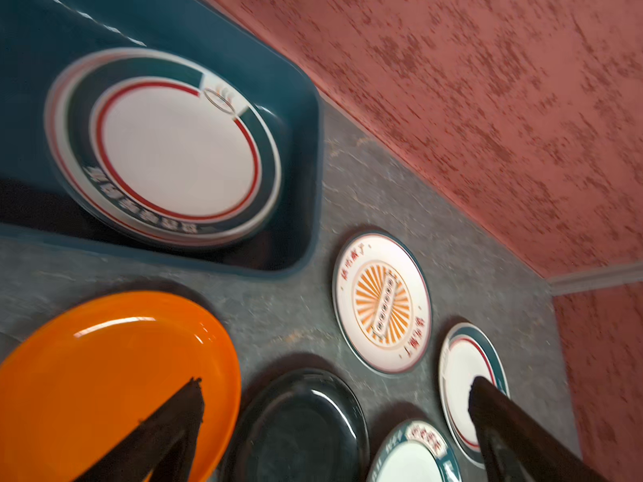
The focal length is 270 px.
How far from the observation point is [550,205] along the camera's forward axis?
0.55 meters

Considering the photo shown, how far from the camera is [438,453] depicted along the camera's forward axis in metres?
0.34

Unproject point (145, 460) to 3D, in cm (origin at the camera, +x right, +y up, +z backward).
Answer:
(-4.3, -5.1, -7.0)

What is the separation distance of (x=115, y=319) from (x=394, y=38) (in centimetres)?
45.0

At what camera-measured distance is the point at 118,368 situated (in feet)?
0.68

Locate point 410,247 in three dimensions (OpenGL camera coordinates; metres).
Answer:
(0.151, -0.010, -0.451)

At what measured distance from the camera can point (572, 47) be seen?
1.086 ft

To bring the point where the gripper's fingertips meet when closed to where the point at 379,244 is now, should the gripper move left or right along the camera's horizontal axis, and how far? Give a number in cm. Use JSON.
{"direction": "right", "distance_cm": 8.1}

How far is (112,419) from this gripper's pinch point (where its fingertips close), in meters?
0.20

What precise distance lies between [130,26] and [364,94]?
323 mm

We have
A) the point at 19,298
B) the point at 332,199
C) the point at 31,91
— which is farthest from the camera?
the point at 332,199

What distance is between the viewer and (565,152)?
0.45 meters

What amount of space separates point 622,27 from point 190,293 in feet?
1.84

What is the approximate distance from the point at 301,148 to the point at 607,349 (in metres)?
0.86

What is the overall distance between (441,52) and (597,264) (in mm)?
690

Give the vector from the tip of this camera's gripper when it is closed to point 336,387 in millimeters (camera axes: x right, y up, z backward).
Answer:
(11, -93, -190)

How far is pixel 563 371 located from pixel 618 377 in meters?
0.12

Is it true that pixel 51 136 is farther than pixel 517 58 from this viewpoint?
No

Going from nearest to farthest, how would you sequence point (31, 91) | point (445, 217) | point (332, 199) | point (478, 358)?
point (31, 91) < point (332, 199) < point (478, 358) < point (445, 217)

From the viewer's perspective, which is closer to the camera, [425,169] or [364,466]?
[364,466]

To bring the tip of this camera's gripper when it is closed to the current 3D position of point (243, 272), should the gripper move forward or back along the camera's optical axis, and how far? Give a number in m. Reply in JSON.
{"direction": "forward", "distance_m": 0.119}

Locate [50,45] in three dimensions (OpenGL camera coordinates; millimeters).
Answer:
(-240, 162, -254)

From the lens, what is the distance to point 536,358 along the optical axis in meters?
0.57

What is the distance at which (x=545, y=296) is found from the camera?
2.241 ft

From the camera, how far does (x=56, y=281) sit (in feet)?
0.70

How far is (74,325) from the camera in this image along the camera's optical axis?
0.20 meters

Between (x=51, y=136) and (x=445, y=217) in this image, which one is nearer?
(x=51, y=136)
